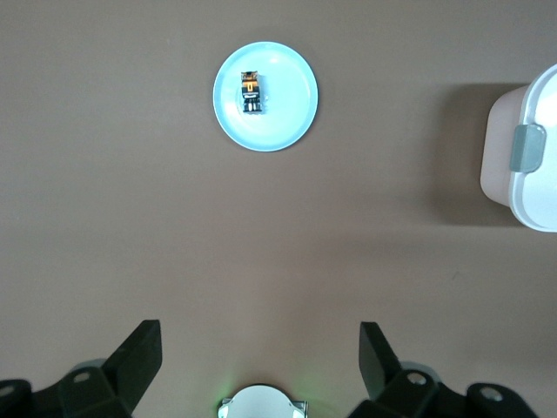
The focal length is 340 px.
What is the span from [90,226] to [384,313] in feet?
2.033

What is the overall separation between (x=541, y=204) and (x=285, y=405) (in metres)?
0.604

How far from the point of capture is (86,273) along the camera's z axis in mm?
693

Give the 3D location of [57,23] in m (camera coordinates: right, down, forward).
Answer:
(-0.400, -0.336, 0.597)

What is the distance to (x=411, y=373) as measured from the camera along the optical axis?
10.7cm

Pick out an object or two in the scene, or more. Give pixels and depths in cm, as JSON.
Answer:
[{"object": "switch", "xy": [252, 90], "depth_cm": 57.3}]

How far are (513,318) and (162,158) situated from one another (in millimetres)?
765

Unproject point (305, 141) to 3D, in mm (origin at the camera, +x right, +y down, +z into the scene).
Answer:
(46, -131, 622)

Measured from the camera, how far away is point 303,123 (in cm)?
60.5

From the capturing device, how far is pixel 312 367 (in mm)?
718

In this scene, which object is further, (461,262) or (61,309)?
(61,309)

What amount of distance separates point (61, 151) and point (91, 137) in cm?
6.9

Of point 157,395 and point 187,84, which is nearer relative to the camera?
point 187,84

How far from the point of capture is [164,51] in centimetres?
59.9

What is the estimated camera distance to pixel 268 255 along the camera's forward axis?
2.198ft

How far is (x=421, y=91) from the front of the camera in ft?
1.956

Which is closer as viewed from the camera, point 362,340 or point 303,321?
point 362,340

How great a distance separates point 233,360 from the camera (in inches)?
28.42
